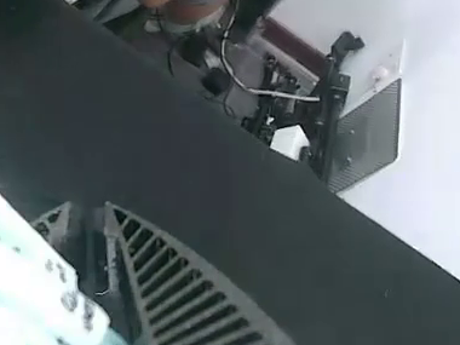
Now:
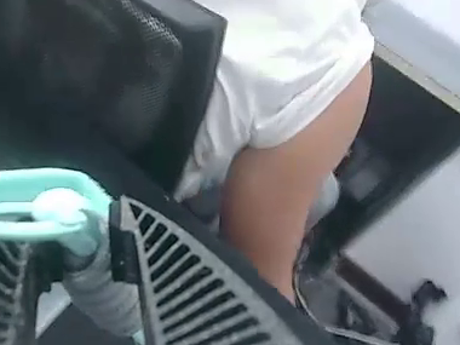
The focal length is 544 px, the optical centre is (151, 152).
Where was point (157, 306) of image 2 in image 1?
on the gripper
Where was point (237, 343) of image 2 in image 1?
on the gripper
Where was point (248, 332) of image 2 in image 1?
on the gripper
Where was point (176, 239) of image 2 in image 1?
on the gripper
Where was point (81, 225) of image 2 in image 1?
moved
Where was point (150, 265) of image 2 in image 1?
on the gripper
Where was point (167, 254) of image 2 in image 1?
on the gripper
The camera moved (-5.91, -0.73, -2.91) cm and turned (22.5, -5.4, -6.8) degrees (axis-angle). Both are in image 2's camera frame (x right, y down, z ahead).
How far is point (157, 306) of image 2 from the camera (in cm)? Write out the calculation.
Same point in image 1: it moves with the camera, so can't triangulate
Estimated depth ≈ 9.9 cm
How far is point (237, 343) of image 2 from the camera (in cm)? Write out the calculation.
Same point in image 1: it moves with the camera, so can't triangulate
Estimated depth ≈ 8.9 cm
